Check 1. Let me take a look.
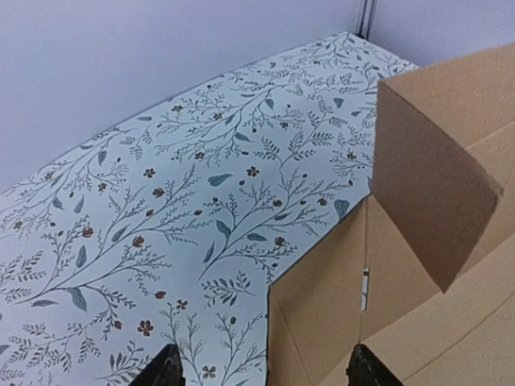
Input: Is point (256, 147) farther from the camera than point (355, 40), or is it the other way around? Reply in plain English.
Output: Between point (256, 147) and point (355, 40), the more distant from the lens is point (355, 40).
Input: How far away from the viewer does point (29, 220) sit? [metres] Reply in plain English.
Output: The depth of point (29, 220) is 0.375m.
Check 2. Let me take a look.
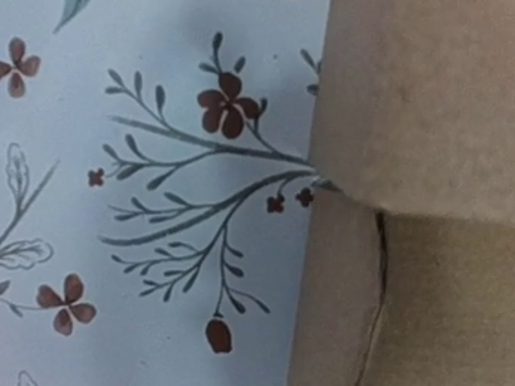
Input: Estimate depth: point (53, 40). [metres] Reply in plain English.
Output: The distance between the lens and point (53, 40) is 0.103m.
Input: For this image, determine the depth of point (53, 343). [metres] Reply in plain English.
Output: The depth of point (53, 343) is 0.112m.
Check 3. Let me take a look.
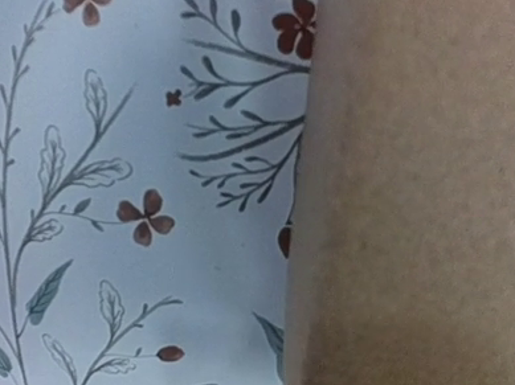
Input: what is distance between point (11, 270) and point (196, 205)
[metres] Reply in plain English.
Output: The real-world distance between point (11, 270) and point (196, 205) is approximately 0.062m.
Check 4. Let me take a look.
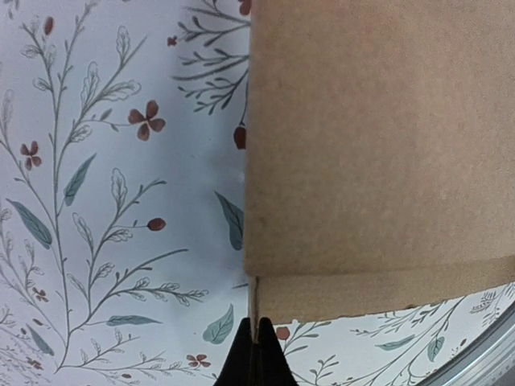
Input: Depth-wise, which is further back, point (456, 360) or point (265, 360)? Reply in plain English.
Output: Of point (456, 360) and point (265, 360), the camera is farther from point (456, 360).
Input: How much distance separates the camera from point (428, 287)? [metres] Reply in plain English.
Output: Relative to the camera, point (428, 287) sits at a depth of 0.115m.
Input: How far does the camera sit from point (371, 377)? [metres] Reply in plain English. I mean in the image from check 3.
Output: The distance from the camera to point (371, 377) comes out to 0.060m.
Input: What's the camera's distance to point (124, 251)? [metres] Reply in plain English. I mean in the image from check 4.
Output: Seen from the camera, point (124, 251) lies at a depth of 0.112m.
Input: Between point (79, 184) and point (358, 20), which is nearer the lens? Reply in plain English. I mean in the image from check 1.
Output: In the depth comparison of point (358, 20) and point (79, 184), the closer one is point (79, 184).
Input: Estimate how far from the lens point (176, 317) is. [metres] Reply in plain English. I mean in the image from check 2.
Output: The camera sees point (176, 317) at a depth of 0.110m.
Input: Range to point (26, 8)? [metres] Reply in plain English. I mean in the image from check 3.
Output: The z-distance from the camera to point (26, 8) is 0.095m.
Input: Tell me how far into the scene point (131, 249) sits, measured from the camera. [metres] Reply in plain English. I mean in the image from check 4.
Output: The image puts point (131, 249) at a depth of 0.111m.
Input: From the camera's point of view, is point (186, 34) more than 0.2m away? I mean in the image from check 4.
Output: Nope
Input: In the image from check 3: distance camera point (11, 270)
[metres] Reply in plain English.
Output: The distance from the camera to point (11, 270) comes out to 0.119m.
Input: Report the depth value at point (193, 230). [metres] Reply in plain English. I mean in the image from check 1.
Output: Point (193, 230) has a depth from the camera of 0.369m.
